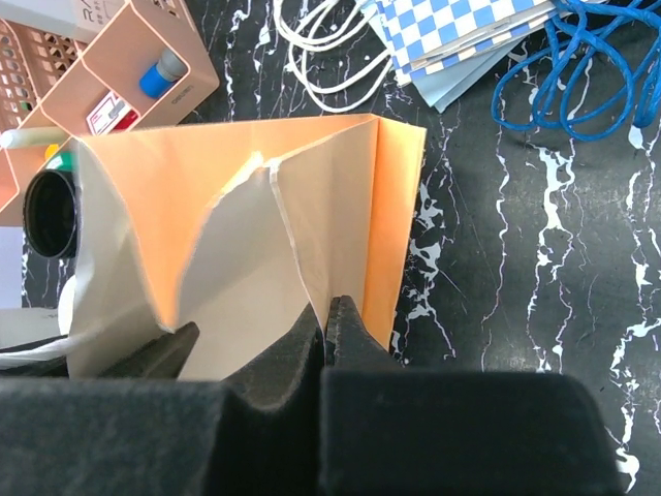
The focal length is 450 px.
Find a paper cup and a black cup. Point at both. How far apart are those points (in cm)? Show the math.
Paper cup: pixel (19, 326), depth ≈ 52.4 cm
Black cup: pixel (50, 198), depth ≈ 46.5 cm
Difference across the image ≈ 16.2 cm
Depth difference = 52.4 − 46.5 = 5.9 cm
Straight-line distance = √(difference across the image² + depth difference²) = √(16.2² + 5.9²) = 17.2 cm
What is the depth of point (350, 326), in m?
0.112
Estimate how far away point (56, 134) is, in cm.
48.8
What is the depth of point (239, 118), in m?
0.469
